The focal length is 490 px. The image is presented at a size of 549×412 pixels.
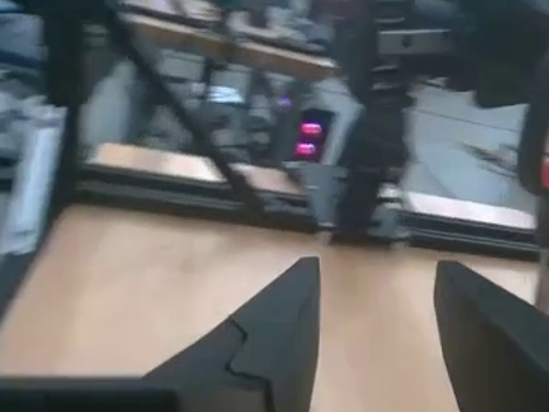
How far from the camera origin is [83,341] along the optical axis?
0.394 meters

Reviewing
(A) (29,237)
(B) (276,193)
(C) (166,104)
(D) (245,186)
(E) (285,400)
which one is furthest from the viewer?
(B) (276,193)

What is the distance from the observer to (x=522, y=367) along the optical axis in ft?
0.207

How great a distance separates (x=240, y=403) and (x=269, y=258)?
0.501 m

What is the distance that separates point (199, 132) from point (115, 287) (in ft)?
0.631

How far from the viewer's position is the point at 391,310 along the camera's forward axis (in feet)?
1.668

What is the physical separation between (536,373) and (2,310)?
426 millimetres

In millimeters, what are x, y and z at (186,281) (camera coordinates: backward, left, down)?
(-484, 83, 72)

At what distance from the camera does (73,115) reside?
0.520 meters

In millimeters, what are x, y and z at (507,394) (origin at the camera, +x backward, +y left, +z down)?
(-68, -34, 28)

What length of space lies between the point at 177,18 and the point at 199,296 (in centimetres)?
148.7

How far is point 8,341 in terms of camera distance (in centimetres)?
38.0

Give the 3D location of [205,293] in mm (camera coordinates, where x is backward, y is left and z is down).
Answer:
(-473, 63, 82)

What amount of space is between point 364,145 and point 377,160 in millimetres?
25

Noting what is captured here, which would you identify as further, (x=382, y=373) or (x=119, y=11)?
(x=119, y=11)

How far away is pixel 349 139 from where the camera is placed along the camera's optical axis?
591 mm

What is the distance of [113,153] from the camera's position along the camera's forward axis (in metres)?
0.684

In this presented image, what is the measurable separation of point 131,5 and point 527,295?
162.2 centimetres

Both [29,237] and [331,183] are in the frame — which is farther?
[331,183]

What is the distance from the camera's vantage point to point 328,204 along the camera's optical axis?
0.644 meters

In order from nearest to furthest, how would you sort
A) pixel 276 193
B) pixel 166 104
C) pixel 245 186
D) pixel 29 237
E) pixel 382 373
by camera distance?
pixel 382 373 → pixel 29 237 → pixel 166 104 → pixel 245 186 → pixel 276 193

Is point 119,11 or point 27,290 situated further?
point 119,11

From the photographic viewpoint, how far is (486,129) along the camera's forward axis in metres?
4.200
